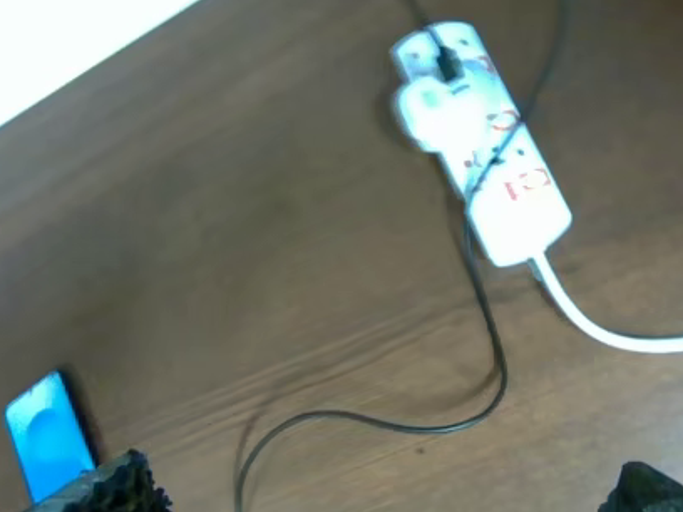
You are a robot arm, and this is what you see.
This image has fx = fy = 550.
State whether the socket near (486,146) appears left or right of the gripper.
Right.

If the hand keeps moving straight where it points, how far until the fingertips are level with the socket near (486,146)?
35.0 centimetres.

